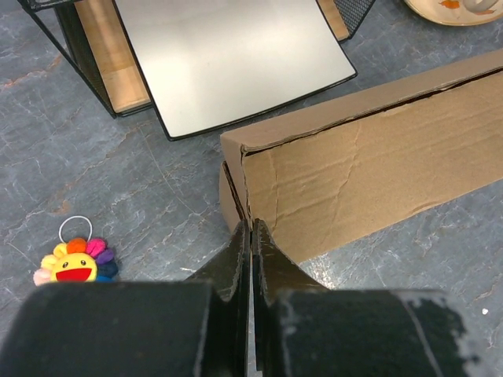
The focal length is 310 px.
<question>Which side edge, right or left, would the box at (414, 141) leave the frame through if it took the longest horizontal path out?</question>
<answer>left</answer>
<question>If a curtain were drawn across the photo starting from the right edge, would the box at (414, 141) be hidden before the centre is?</question>
<answer>yes</answer>
